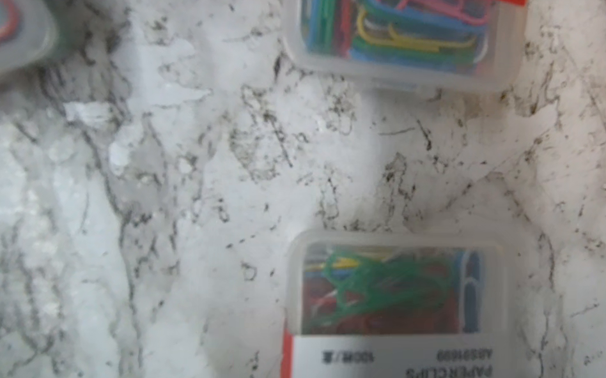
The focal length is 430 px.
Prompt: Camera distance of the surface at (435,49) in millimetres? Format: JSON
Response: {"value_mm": 88}

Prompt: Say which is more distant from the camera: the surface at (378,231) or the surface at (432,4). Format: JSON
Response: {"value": "surface at (378,231)"}

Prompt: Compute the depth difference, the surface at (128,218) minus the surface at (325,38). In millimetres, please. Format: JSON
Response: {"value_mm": 21}

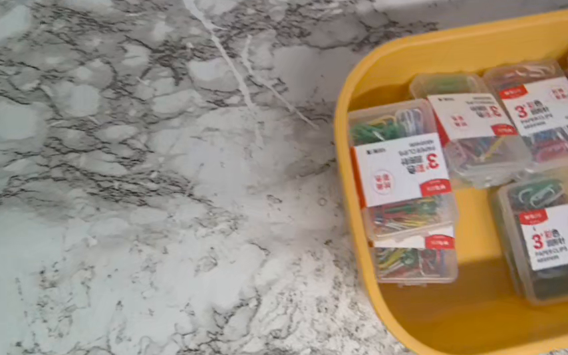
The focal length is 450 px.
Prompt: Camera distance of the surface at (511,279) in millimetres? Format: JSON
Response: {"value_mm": 287}

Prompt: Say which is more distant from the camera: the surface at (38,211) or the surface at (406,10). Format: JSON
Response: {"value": "surface at (406,10)"}

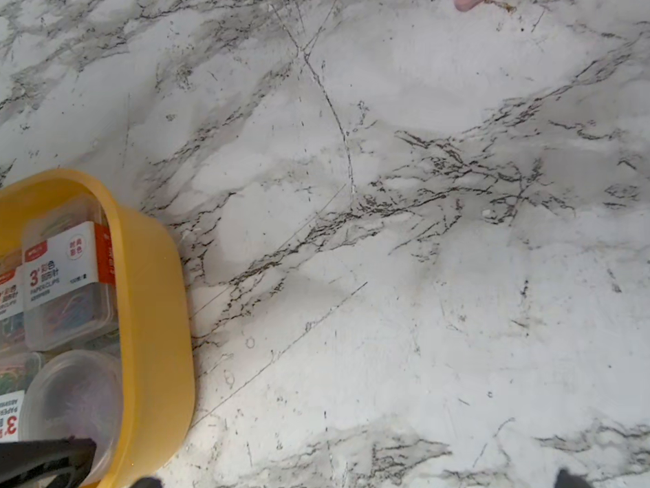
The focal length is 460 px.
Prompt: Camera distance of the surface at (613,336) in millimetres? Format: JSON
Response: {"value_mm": 202}

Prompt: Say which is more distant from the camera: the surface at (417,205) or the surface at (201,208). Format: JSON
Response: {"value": "surface at (201,208)"}

